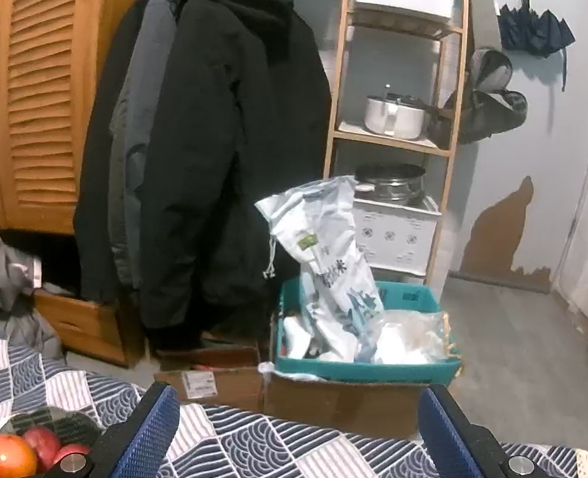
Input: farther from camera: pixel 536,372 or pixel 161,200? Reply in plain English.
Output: Of pixel 536,372 and pixel 161,200, the more remote from the camera is pixel 536,372.
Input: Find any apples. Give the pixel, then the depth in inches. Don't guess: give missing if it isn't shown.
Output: 41,438, 13.0 inches
